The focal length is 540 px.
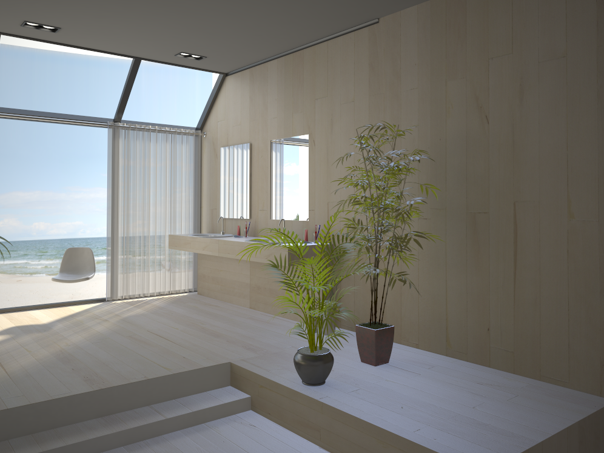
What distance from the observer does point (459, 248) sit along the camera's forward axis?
3993 millimetres

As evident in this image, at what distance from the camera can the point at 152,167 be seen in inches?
258

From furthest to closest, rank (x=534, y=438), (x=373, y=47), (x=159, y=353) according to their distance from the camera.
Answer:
(x=373, y=47)
(x=159, y=353)
(x=534, y=438)

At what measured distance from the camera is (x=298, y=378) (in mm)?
3595

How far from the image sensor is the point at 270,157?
584 centimetres

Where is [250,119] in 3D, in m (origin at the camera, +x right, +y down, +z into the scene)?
(-0.59, -1.24, 6.12)

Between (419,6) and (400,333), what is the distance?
2653 mm

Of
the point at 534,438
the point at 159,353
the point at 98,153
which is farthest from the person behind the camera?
the point at 98,153

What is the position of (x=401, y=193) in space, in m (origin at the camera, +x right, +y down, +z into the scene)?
(0.70, -0.23, 3.73)

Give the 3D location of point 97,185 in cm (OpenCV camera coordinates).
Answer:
(-603, -122, 1580)

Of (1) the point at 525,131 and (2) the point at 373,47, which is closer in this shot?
(1) the point at 525,131

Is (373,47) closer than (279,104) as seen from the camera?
Yes

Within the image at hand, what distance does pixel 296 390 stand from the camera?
337 centimetres

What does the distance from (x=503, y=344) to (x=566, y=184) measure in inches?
46.3

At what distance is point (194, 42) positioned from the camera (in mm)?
5261

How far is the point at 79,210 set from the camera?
15634 mm

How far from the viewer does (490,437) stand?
269 cm

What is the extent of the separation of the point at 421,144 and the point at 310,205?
4.77ft

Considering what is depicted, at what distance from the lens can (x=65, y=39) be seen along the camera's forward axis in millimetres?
5163

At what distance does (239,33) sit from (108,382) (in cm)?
324

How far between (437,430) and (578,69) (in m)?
2.31

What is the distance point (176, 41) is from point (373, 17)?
1.99 m

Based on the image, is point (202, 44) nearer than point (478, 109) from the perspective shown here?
No
